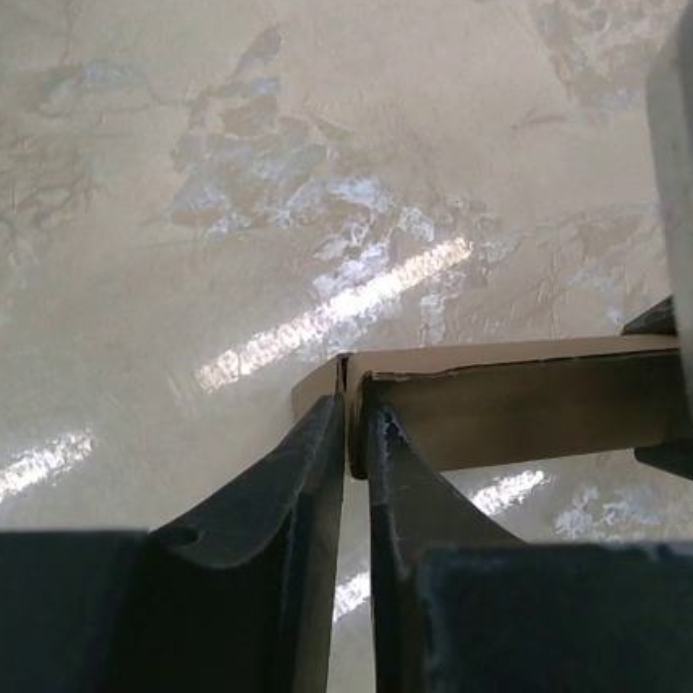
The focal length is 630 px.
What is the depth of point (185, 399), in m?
0.27
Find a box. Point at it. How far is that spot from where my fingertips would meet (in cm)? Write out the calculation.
Where the fingertips would meet: at (355, 414), depth: about 14.8 cm
Box: at (475, 405), depth: about 15.4 cm
Forward = object depth - fingertip depth = 15.4 - 14.8 = 0.6 cm
Right of the fingertips: about 2.9 cm
Down from the fingertips: about -0.1 cm
Distance = sqrt(forward^2 + right^2 + down^2) = sqrt(0.6^2 + 2.9^2 + (-0.1)^2) = 3.0 cm
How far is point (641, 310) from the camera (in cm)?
33.0
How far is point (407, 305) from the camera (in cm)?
30.3
